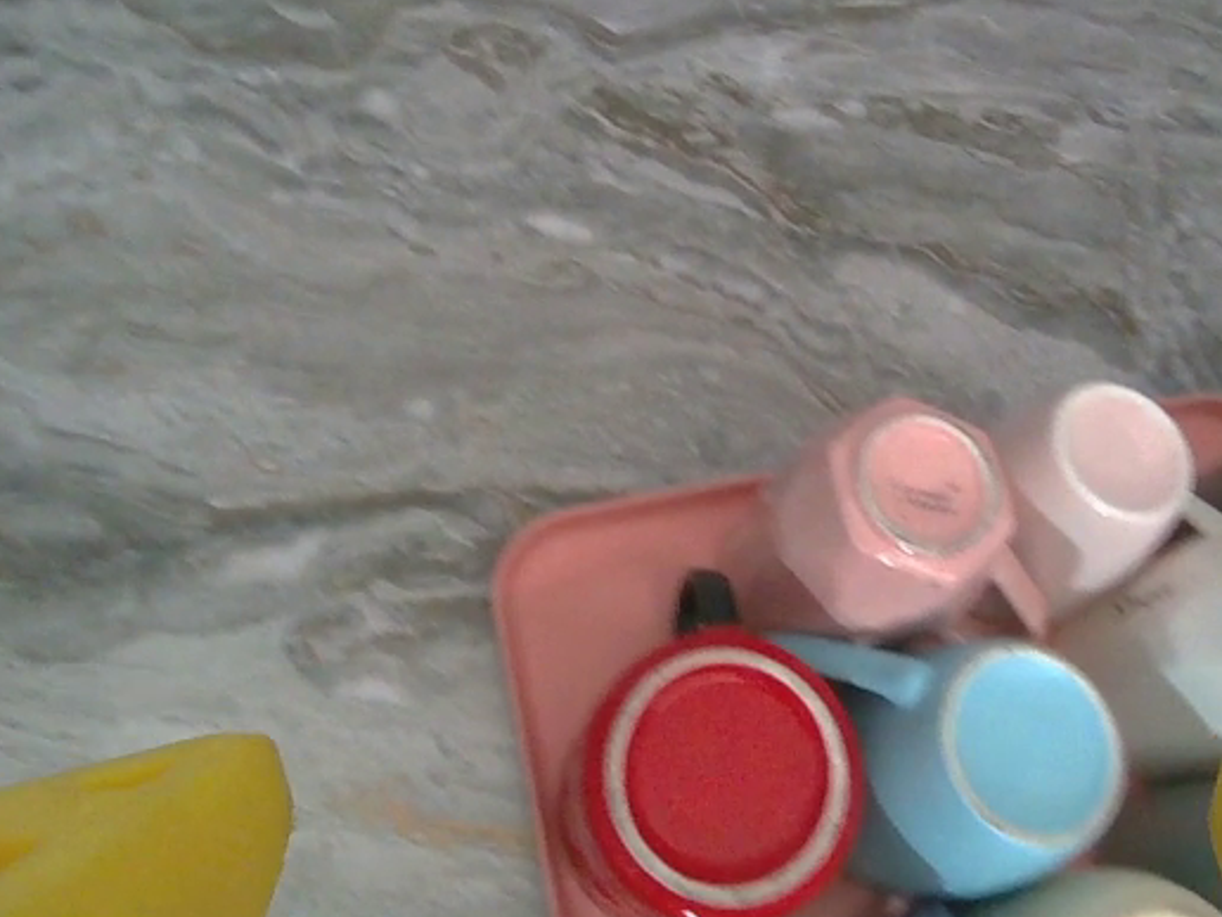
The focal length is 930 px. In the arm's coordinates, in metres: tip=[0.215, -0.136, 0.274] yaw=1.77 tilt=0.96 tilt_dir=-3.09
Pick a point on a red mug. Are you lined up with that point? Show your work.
Red mug: at (711, 797)
Going straight down, the gripper lands at: (608, 885)
Offset right in the image ≈ 0.027 m
Offset up in the image ≈ 0.023 m
Image right, in the arm's axes = (cos(yaw), sin(yaw)) = (cos(1.77), sin(1.77)) = (-0.198, 0.980)
Image up, in the arm's axes = (-sin(yaw), cos(yaw)) = (-0.980, -0.198)
Move = offset right * image right + offset up * image up = 0.027 * (-0.198, 0.980) + 0.023 * (-0.980, -0.198) = (-0.028, 0.022) m
Target = tip + move = (0.215, -0.136) + (-0.028, 0.022) = (0.187, -0.114) m
Distance to move = sqrt((-0.028)^2 + 0.022^2) = 0.036 m
Lined up (within 0.02 m)? 0.036 >= 0.02, so no
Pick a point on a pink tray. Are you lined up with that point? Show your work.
Pink tray: at (586, 579)
Going straight down, the gripper lands at: (608, 885)
Offset right in the image ≈ -0.011 m
Offset up in the image ≈ 0.112 m
Image right, in the arm's axes = (cos(yaw), sin(yaw)) = (cos(1.77), sin(1.77)) = (-0.198, 0.980)
Image up, in the arm's axes = (-sin(yaw), cos(yaw)) = (-0.980, -0.198)
Move = offset right * image right + offset up * image up = -0.011 * (-0.198, 0.980) + 0.112 * (-0.980, -0.198) = (-0.108, -0.033) m
Target = tip + move = (0.215, -0.136) + (-0.108, -0.033) = (0.107, -0.169) m
Distance to move = sqrt((-0.108)^2 + (-0.033)^2) = 0.113 m
Lined up (within 0.02 m)? 0.113 >= 0.02, so no
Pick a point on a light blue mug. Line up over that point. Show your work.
Light blue mug: at (991, 742)
Going straight down, the gripper lands at: (608, 885)
Offset right in the image ≈ 0.103 m
Offset up in the image ≈ 0.037 m
Image right, in the arm's axes = (cos(yaw), sin(yaw)) = (cos(1.77), sin(1.77)) = (-0.198, 0.980)
Image up, in the arm's axes = (-sin(yaw), cos(yaw)) = (-0.980, -0.198)
Move = offset right * image right + offset up * image up = 0.103 * (-0.198, 0.980) + 0.037 * (-0.980, -0.198) = (-0.057, 0.094) m
Target = tip + move = (0.215, -0.136) + (-0.057, 0.094) = (0.158, -0.042) m
Distance to move = sqrt((-0.057)^2 + 0.094^2) = 0.110 m
Already lined up (within 0.02 m)? 0.110 >= 0.02, so no
